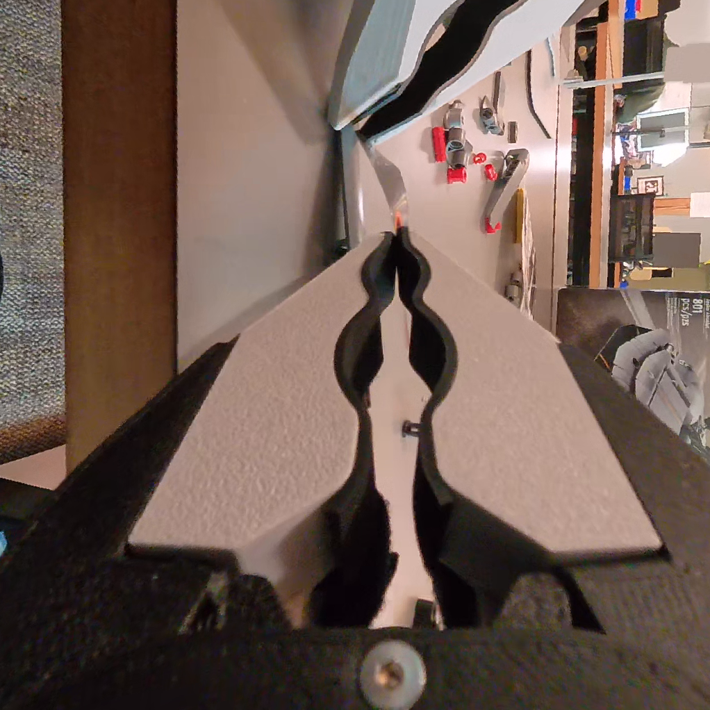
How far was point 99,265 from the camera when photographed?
118mm

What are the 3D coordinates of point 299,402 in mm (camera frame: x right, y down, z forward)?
(-8, 6, 85)

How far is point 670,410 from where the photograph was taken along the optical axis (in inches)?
25.03

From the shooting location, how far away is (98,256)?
0.386 ft

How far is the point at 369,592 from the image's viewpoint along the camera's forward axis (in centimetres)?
21.0

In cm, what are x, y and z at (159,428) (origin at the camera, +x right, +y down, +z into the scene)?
(-2.7, 0.9, 8.3)

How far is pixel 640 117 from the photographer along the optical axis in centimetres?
331.5

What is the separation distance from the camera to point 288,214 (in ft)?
0.474

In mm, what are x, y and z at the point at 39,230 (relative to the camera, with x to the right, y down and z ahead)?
(-476, -199, 878)

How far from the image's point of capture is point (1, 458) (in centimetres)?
87.4

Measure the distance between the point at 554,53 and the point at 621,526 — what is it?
1.826 feet

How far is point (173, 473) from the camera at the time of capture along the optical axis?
0.076 metres

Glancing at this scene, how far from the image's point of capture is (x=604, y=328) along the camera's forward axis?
26.23 inches
